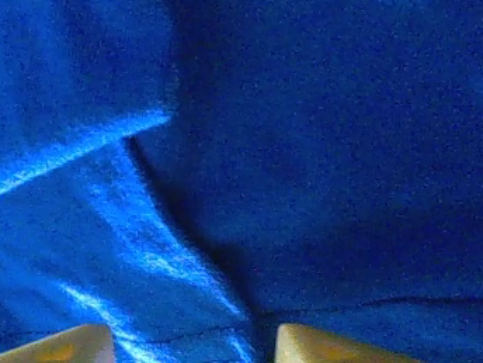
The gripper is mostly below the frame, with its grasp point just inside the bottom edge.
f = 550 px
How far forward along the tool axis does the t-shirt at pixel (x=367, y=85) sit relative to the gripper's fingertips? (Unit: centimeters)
0.6 cm
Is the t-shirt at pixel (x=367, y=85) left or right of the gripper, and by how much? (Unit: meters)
right: 0.025 m
